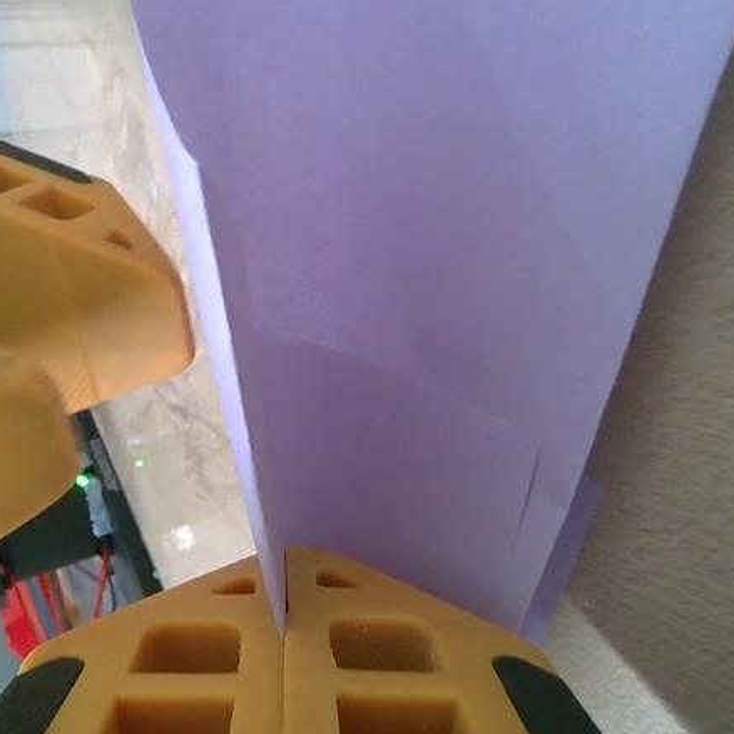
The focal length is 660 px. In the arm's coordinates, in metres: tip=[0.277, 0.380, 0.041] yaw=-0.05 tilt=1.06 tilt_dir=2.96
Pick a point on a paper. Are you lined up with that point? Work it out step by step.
Paper: pixel (457, 196)
Where the gripper would land, going straight down: (457, 516)
Error right in the image ≈ 0.003 m
Error up in the image ≈ 0.053 m
Image right, in the arm's axes = (cos(yaw), sin(yaw)) = (cos(-0.05), sin(-0.05)) = (0.999, -0.050)
Image up, in the arm's axes = (-sin(yaw), cos(yaw)) = (0.050, 0.999)
Move = error right × image right + error up × image up = 0.003 × (0.999, -0.050) + 0.053 × (0.050, 0.999) = (0.006, 0.053) m
Goal = tip + move = (0.277, 0.380) + (0.006, 0.053) = (0.283, 0.433) m
Distance to move = √(0.006² + 0.053²) = 0.053 m
Lined up (within 0.02 m)? 0.053 ≥ 0.02, so no
